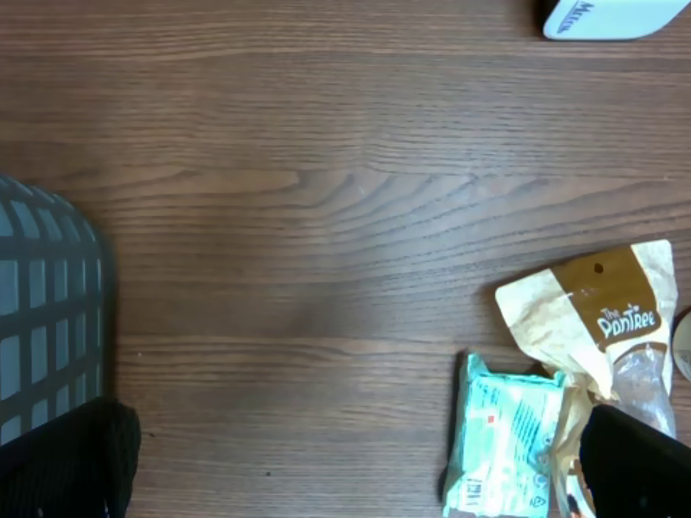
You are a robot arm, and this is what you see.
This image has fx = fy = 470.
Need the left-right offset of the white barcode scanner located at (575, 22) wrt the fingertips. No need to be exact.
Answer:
Right: 0.15 meters
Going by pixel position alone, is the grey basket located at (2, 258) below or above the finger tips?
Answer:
Above
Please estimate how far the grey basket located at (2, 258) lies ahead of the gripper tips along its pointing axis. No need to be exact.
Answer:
0.11 meters
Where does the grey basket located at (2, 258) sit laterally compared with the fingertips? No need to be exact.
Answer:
Left: 0.15 meters
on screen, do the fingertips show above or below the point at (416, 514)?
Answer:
Above
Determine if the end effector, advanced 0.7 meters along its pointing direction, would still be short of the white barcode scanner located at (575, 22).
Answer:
No
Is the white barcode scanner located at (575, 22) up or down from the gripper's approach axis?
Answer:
Up
